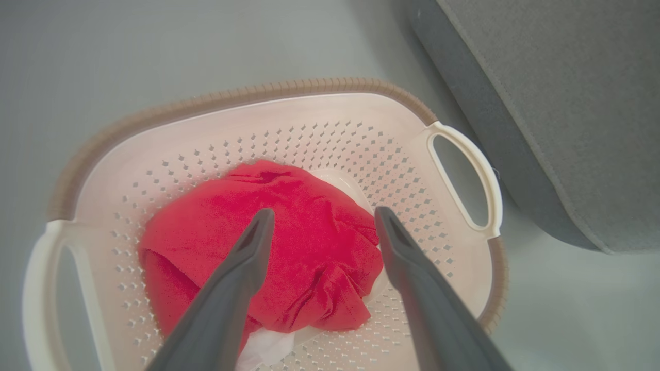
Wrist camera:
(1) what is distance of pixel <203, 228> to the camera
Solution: around 22.7 centimeters
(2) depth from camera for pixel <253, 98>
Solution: around 20.8 centimeters
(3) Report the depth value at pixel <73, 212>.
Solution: around 14.6 centimeters
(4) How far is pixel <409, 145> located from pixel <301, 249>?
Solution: around 15.4 centimeters
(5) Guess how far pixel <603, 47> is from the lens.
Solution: around 23.6 centimeters
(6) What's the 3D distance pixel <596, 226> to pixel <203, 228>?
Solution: around 44.2 centimeters
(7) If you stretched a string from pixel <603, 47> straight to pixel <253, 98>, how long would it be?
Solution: around 35.0 centimeters
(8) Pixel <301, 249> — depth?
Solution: around 25.8 centimeters
